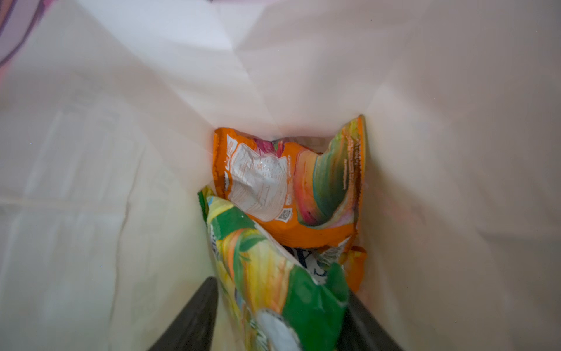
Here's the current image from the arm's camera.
From where this photo was taken, how far away is the green-and-yellow packet at pixel (266, 273), in inches? Roughly is fine. Return JSON.
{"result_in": 3}
how far away is the orange packet at pixel (288, 189) from the camera in this shot
Give it in inches. Roughly is fine. Return JSON.
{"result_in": 6}
Checking: how far is the surface at (308, 178) from my camera right now, in inches? Roughly is fine. Return JSON.
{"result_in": 6}
Report the point-to-point distance between the green-and-yellow packet at pixel (266, 273) and the orange packet at pixel (288, 189). Give it in inches. Roughly is fine. Return JSON.
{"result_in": 3}
In this picture, how far from the camera is the surface at (293, 225), in inches? Roughly is fine. Return JSON.
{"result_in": 6}
Please report the distance between the lens and the surface at (188, 128). Give it in inches. Roughly is fine. Return JSON.
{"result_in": 6}
Need depth of the surface at (233, 22) from the camera. Give it in inches. Roughly is fine. Return JSON.
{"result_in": 3}
How far does the surface at (187, 319) lie from the point of view of this shot, in inches? Roughly is fine. Return JSON.
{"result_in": 3}
